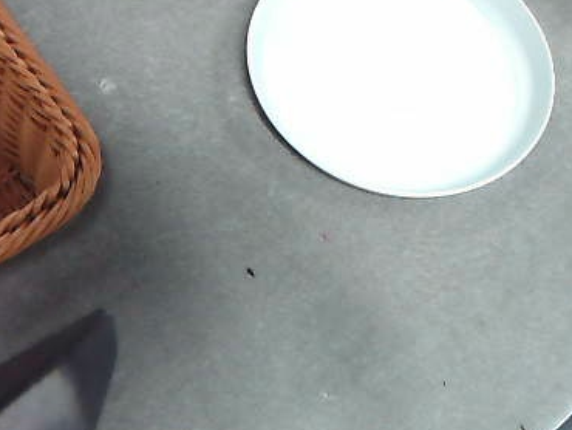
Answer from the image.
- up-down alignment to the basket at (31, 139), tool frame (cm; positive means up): -4
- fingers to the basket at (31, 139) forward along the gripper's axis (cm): 21
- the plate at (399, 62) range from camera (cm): 43
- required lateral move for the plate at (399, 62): right
